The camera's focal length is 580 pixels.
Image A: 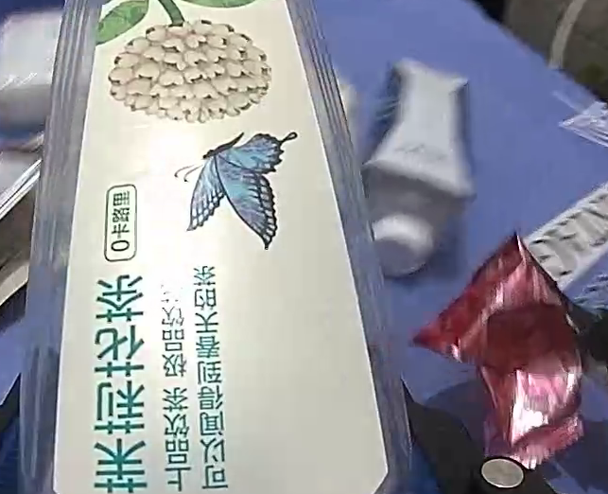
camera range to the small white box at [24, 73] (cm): 28
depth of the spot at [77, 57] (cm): 10
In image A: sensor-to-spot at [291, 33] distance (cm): 10
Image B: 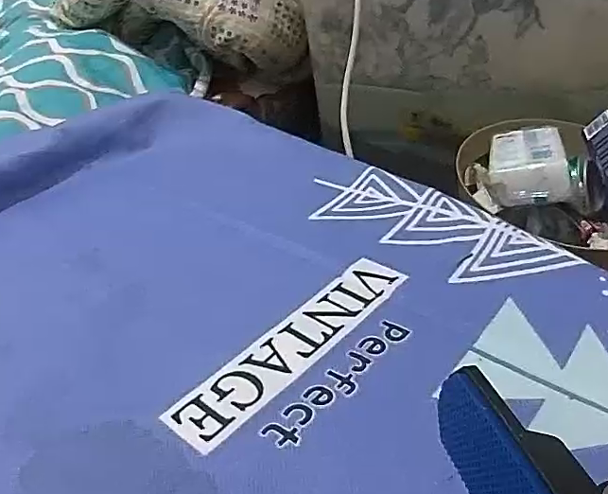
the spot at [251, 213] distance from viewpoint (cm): 44
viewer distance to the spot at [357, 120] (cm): 73
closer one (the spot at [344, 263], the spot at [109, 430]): spot at [109, 430]
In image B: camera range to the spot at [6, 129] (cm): 60
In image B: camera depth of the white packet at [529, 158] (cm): 41
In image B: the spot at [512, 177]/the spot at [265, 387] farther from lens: spot at [512, 177]
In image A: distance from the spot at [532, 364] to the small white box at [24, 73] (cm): 28
